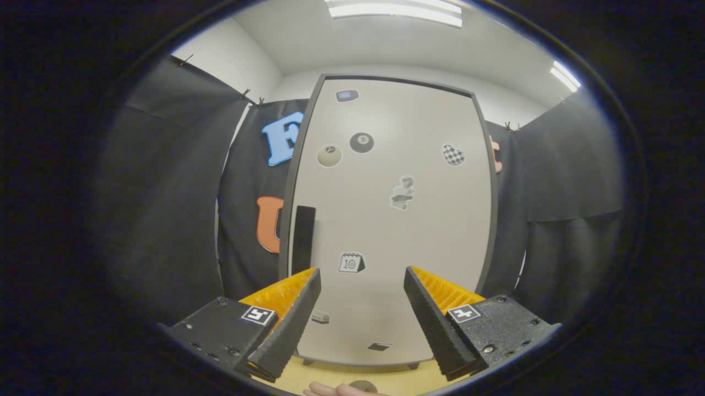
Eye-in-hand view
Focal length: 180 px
the black billiard ball located at [361, 143] distance from the pale ball located at [330, 155]	56 millimeters.
distance from camera to the dark vertical handle located at [304, 239]	255 millimeters.
dist the shoe cabinet door located at [385, 231] to the calendar located at [351, 263]	75 millimeters.
depth of the calendar located at [351, 263]	260 millimeters.
the pale ball located at [330, 155] depth estimate	281 millimeters.
